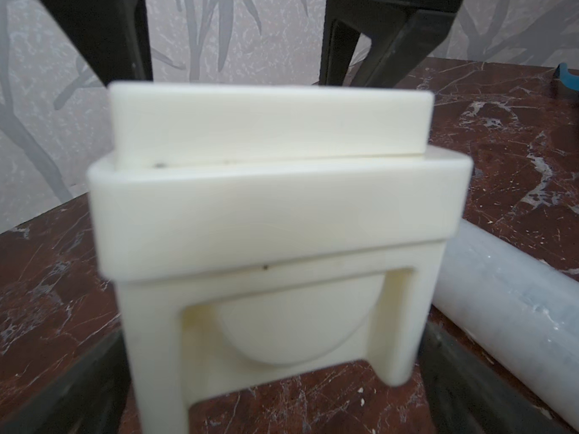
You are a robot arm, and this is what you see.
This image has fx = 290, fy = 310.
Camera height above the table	21.4 centimeters
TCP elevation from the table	12.0 centimeters
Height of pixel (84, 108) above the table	10.9 centimeters
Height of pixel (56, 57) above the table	18.5 centimeters
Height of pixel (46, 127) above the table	10.3 centimeters
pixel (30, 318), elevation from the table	0.0 centimeters
